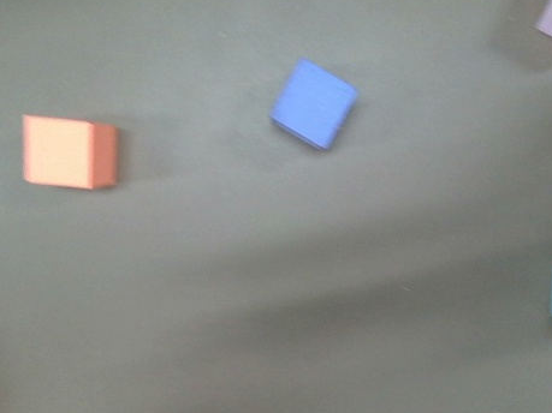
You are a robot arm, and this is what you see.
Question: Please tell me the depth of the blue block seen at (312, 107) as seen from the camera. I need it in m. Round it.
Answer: 0.41

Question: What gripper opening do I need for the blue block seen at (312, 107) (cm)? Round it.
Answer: 6

